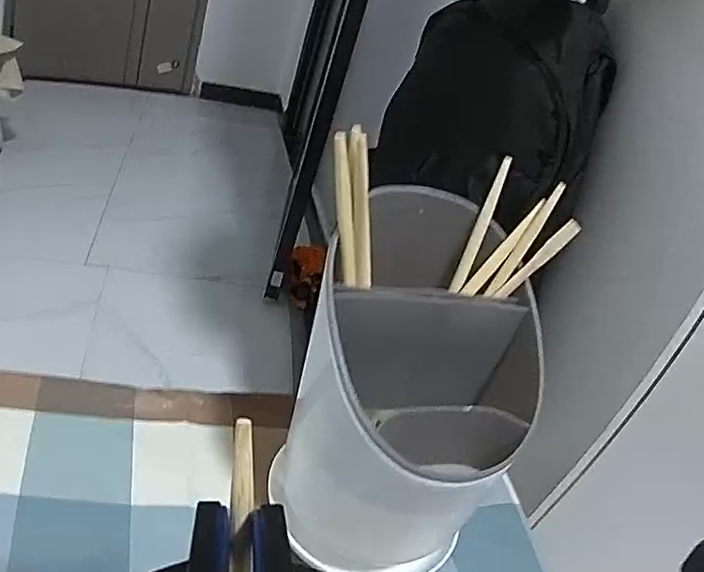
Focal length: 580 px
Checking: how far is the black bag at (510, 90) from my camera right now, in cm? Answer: 46 cm.
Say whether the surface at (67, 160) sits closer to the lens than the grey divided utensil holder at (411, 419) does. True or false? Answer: False.
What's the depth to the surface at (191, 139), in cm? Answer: 185 cm.
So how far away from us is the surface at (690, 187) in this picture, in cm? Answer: 41 cm.
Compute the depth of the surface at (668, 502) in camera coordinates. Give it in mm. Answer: 562 mm.
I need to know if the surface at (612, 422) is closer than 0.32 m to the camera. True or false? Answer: False.
